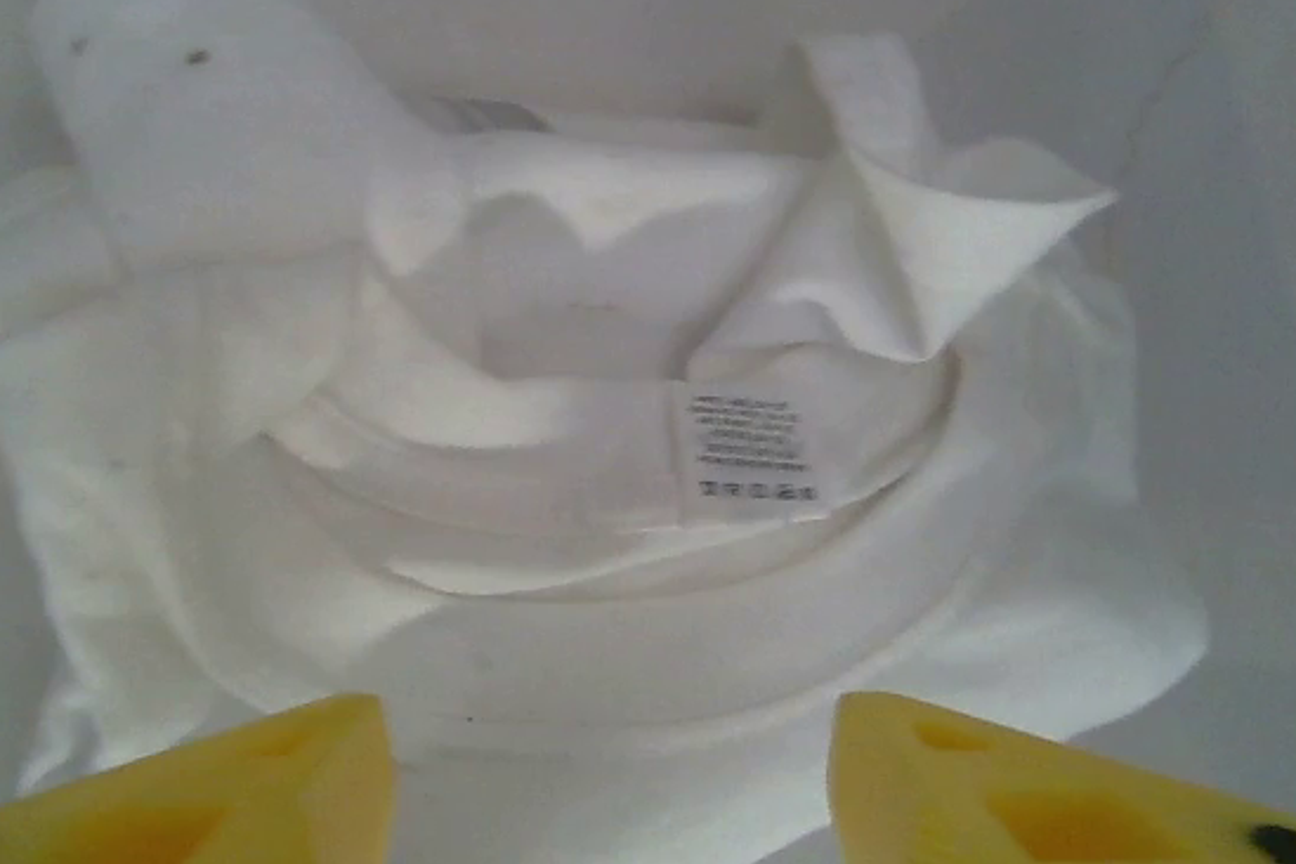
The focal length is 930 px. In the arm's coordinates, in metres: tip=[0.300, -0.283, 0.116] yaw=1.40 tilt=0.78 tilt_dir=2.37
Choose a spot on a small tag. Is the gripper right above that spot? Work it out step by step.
Small tag: pixel (744, 437)
Spot straight below the gripper: (412, 675)
Gap right in the picture ≈ 0.056 m
Gap up in the picture ≈ 0.040 m
Picture right, in the arm's axes = (cos(yaw), sin(yaw)) = (cos(1.40), sin(1.40)) = (0.170, 0.985)
Picture up, in the arm's axes = (-sin(yaw), cos(yaw)) = (-0.985, 0.170)
Move = gap right × picture right + gap up × picture up = 0.056 × (0.170, 0.985) + 0.040 × (-0.985, 0.170) = (-0.030, 0.062) m
Goal = tip + move = (0.300, -0.283) + (-0.030, 0.062) = (0.270, -0.221) m
Length of the move = √((-0.030)² + 0.062²) = 0.069 m
Lined up (within 0.02 m)? 0.069 ≥ 0.02, so no
